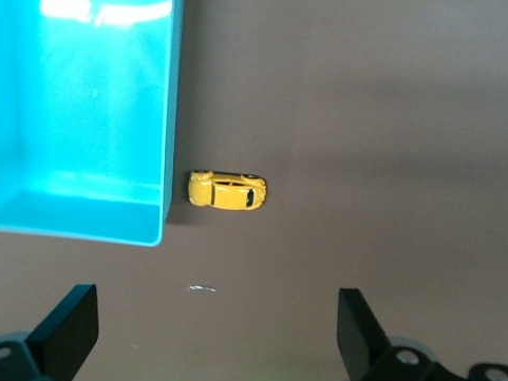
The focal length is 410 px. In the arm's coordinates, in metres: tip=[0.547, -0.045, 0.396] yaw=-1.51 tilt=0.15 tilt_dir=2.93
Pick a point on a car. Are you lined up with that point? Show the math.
Car: at (227, 191)
Spot straight below the gripper: (248, 132)
Error right in the picture ≈ -0.027 m
Error up in the picture ≈ -0.072 m
Picture right, in the arm's axes = (cos(yaw), sin(yaw)) = (cos(-1.51), sin(-1.51)) = (0.061, -0.998)
Picture up, in the arm's axes = (-sin(yaw), cos(yaw)) = (0.998, 0.061)
Move = error right × picture right + error up × picture up = -0.027 × (0.061, -0.998) + (-0.072) × (0.998, 0.061) = (-0.074, 0.023) m
New position = tip + move = (0.547, -0.045) + (-0.074, 0.023) = (0.473, -0.022) m
Distance to move = √((-0.074)² + 0.023²) = 0.077 m
Lined up (within 0.02 m)? 0.077 ≥ 0.02, so no
